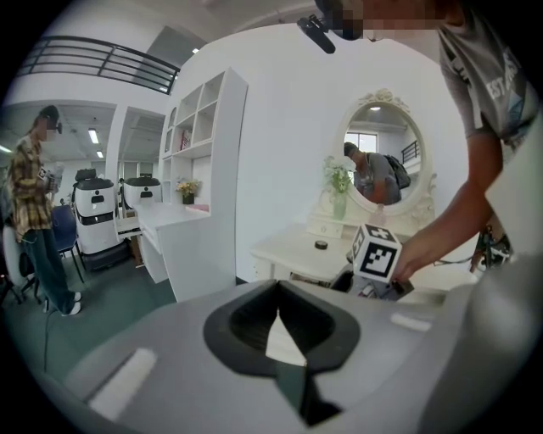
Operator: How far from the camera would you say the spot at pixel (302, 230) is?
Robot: 663 millimeters.
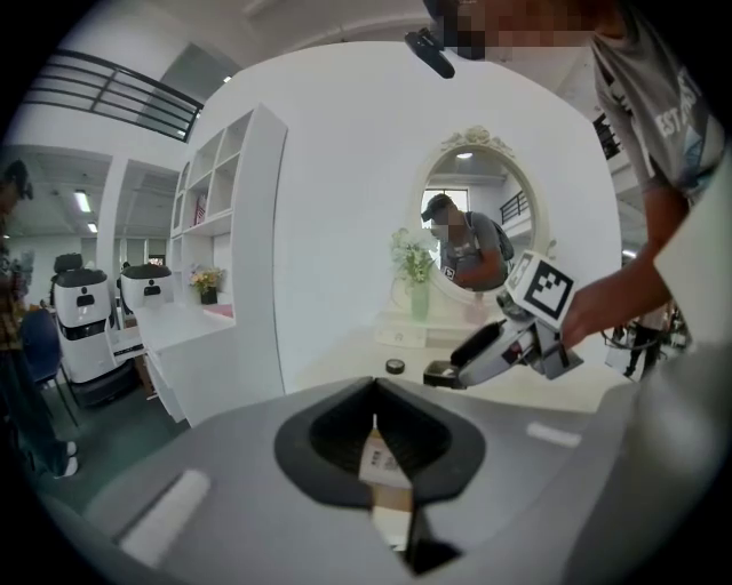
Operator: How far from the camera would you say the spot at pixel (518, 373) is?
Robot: 365 millimeters.
